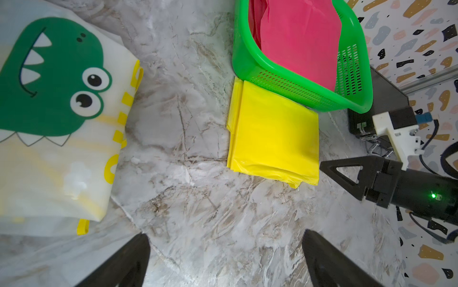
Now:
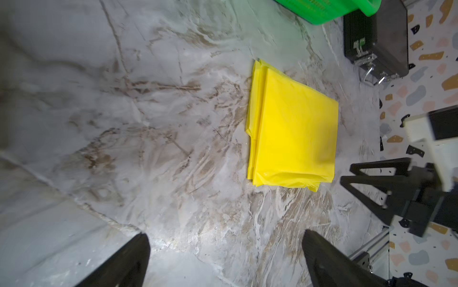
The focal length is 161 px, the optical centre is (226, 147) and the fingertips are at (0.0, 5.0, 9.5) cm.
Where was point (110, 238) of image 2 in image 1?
[156, 266]
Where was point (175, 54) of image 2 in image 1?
[216, 138]
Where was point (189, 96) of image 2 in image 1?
[222, 165]
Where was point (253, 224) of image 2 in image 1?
[262, 277]
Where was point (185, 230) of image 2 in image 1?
[207, 270]
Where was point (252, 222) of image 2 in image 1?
[261, 274]
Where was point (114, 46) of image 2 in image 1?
[182, 135]
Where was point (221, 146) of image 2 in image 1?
[241, 203]
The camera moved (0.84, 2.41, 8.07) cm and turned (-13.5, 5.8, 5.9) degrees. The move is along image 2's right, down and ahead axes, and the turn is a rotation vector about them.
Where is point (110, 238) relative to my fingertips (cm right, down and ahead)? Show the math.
In image 1: (156, 266)
Lens distortion: small
Corrected for the turn = (156, 266) rotated by (13.5, -5.8, -5.9) degrees = (157, 225)
Parallax in x = 157 - 110 = 47 px
Pixels from centre = 157 - 226 = -69 px
Depth = (focal length × move right - pixels from centre × move ahead) / parallax = (161 × 0.84 - (-69) × 8.07) / 47 = (135.24 - (-556.83)) / 47 = 692.07 / 47 = 14.7 cm
Right of the camera ≈ -10.7 cm
Down from the camera ≈ 7.7 cm
Offset = (right, down, depth) - fingertips = (-10.7, 7.7, 14.7) - (0.0, 5.0, 9.5) = (-10.7, 2.7, 5.2) cm
Between the fingers? no
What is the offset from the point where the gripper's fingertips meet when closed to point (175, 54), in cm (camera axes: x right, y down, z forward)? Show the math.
In image 1: (216, 138)
Lens distortion: small, but non-square pixels can throw off triangulation
Estimated depth ≈ 18.7 cm
Right of the camera ≈ -5.9 cm
Down from the camera ≈ -10.1 cm
Offset = (right, down, depth) - fingertips = (-5.9, -10.1, 18.7) - (0.0, 5.0, 9.5) = (-5.9, -15.1, 9.2) cm
Between the fingers? no
